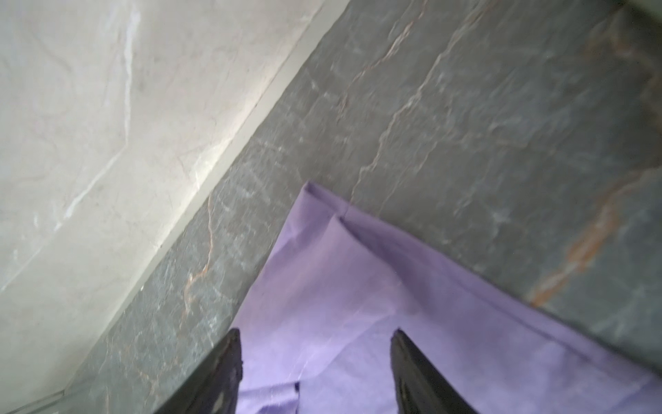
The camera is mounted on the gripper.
Projected onto the approach axis, the distance from the fingertips to the cloth at <302, 338> comes to 3 centimeters.
